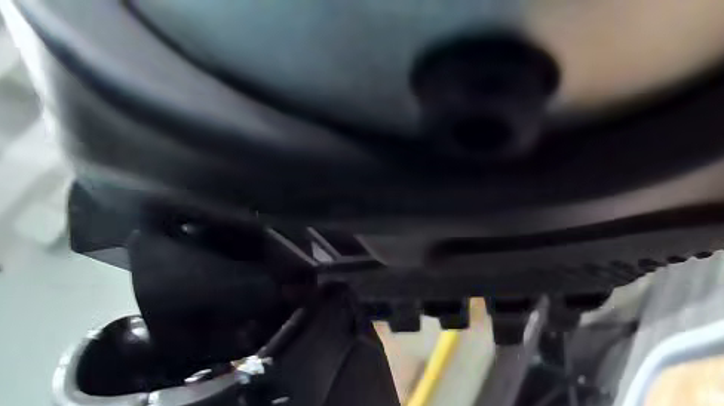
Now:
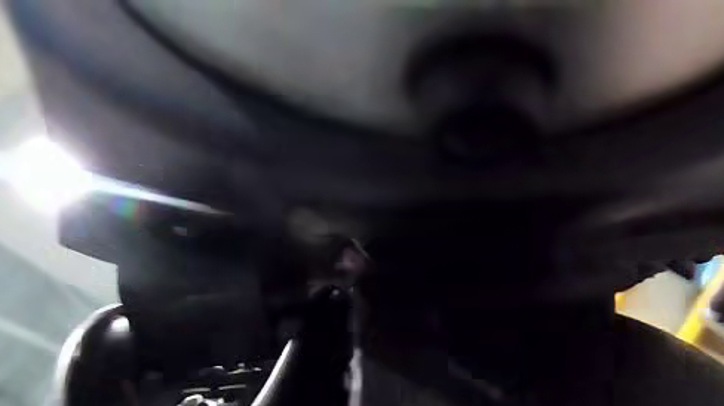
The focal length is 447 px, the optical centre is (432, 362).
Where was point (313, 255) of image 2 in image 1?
moved
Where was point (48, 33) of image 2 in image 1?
moved
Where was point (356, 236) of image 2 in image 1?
moved
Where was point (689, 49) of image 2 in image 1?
moved
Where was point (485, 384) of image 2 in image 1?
moved
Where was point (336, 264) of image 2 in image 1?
moved
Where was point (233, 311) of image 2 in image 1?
moved
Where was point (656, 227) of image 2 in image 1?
on the gripper
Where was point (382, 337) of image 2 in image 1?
moved
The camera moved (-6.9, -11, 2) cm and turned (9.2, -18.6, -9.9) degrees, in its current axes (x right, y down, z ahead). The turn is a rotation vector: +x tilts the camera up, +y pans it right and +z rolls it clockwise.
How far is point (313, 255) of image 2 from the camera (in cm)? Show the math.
Same point in image 1: it moved, so can't triangulate
Estimated depth: about 6.8 cm
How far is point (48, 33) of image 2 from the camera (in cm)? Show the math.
Same point in image 1: it moved, so can't triangulate
Estimated depth: about 4.5 cm
